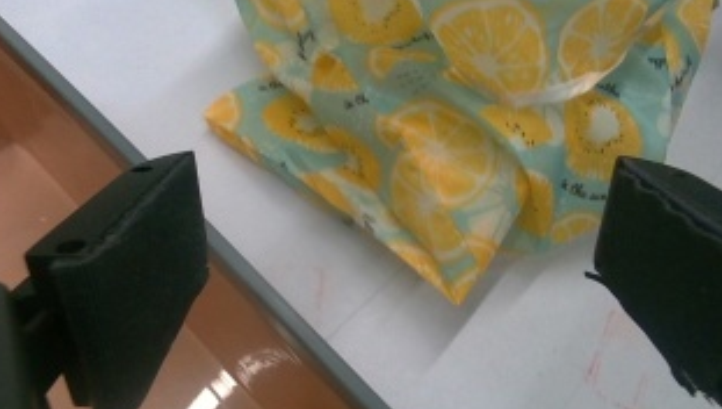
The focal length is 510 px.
Need depth of the spot at <196, 84> from the camera.
A. 0.136 m
B. 0.530 m
C. 0.269 m
D. 0.069 m
Answer: C
How far does the spot at <648, 140> sit from the spot at <660, 77>?
A. 0.178 m
B. 0.096 m
C. 0.052 m
D. 0.028 m
Answer: D
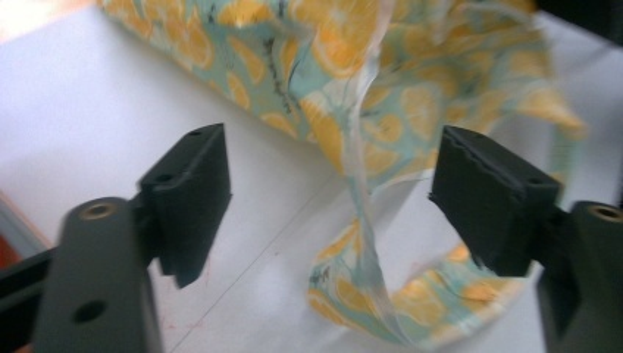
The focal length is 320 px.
Need depth of the spot at <567, 75> from the camera.
A. 0.363 m
B. 0.736 m
C. 1.491 m
D. 3.022 m
Answer: A
How far does the spot at <429, 158> sit from the spot at <232, 81>?
A. 0.169 m
B. 0.251 m
Answer: A
